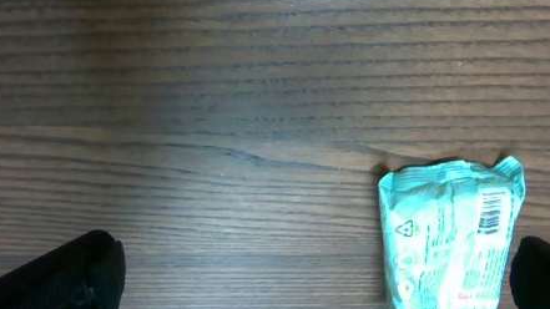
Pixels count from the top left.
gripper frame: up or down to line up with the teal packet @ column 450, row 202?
down
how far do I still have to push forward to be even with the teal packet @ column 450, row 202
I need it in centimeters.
9.0 cm
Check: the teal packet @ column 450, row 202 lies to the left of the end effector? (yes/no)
no
